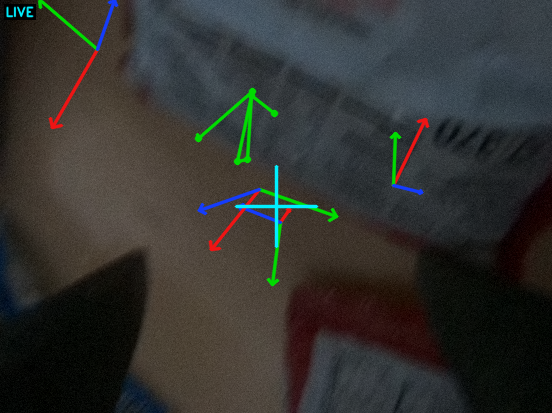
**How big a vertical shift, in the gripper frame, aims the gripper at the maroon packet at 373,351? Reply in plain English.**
To bring the jaws onto the maroon packet at 373,351 vertically in the wrist view, the gripper should travel 33mm down.

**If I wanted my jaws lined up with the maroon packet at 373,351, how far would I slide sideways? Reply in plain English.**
The lateral shift required before the jaws line up with the maroon packet at 373,351 is 29mm to the right.

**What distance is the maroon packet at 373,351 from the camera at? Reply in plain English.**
The distance from the camera to the maroon packet at 373,351 comes out to 127mm.

